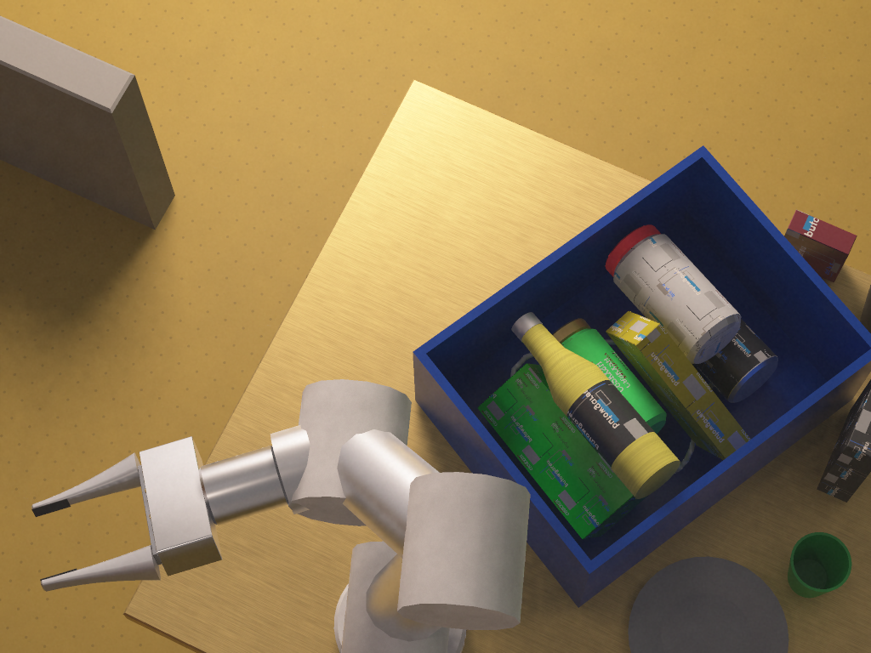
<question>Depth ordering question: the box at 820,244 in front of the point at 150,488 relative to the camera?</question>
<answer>no</answer>
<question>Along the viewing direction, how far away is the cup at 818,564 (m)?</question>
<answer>2.08</answer>
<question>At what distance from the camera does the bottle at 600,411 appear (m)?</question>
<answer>1.96</answer>
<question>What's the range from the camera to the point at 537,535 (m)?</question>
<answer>2.01</answer>
